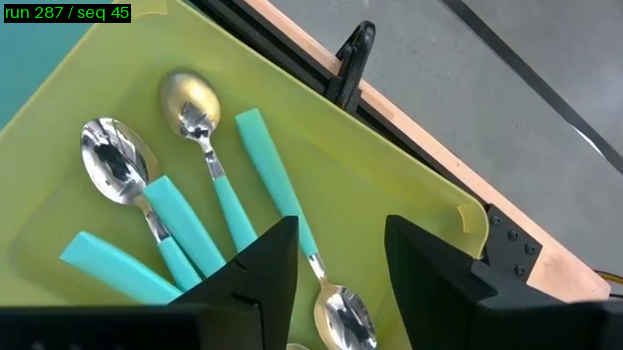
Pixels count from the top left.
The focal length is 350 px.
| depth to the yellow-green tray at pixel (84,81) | 7.5 inches |
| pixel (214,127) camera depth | 9.0 inches |
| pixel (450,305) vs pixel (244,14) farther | pixel (244,14) |
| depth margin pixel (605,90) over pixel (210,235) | 51.7 inches |
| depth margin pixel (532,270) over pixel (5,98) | 2.2 inches |
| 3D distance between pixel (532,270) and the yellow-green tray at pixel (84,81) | 13.4 inches |
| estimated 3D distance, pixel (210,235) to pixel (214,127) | 2.8 inches |
